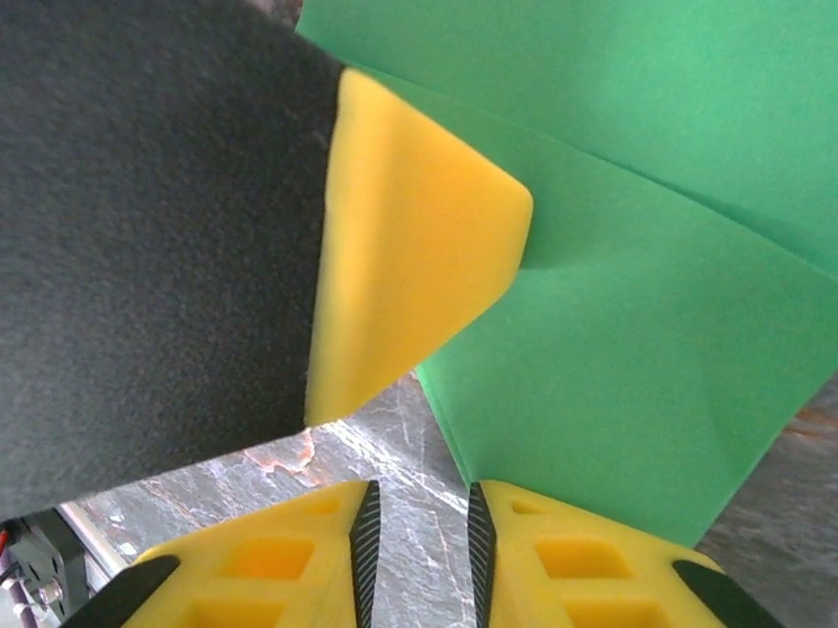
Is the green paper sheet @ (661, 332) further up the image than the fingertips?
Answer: Yes.
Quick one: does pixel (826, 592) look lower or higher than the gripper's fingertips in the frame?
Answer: Pixel (826, 592) is lower in the frame.
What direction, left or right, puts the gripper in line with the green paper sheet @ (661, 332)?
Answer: Pretty sure it's right.
